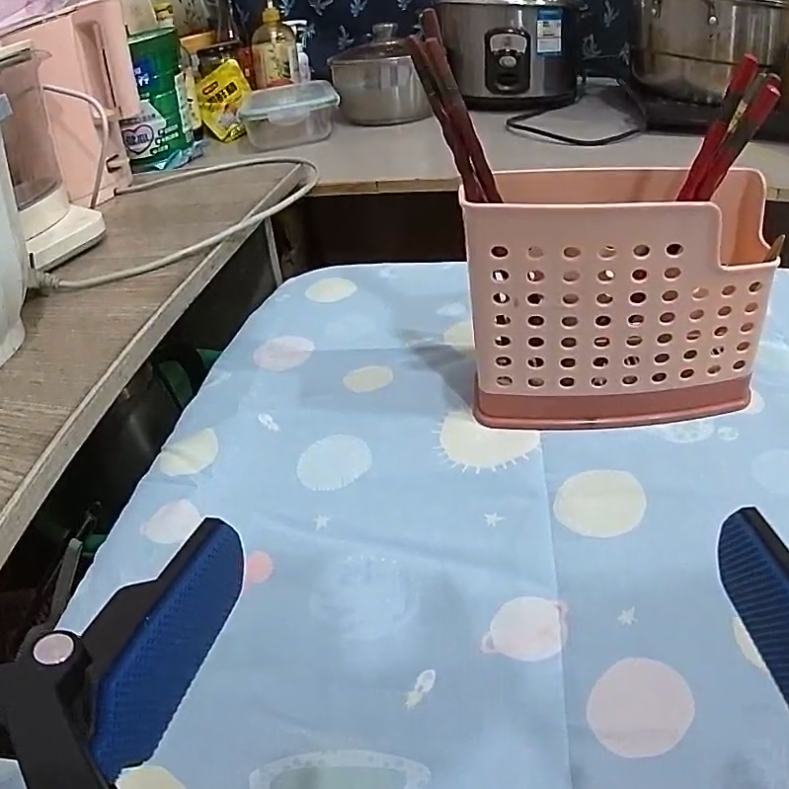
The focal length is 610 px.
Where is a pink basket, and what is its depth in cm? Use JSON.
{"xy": [619, 300], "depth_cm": 33.3}
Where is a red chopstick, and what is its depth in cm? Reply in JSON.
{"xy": [746, 68], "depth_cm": 25.7}
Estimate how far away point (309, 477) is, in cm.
34.9
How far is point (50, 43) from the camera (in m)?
0.49
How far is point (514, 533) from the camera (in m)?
0.31
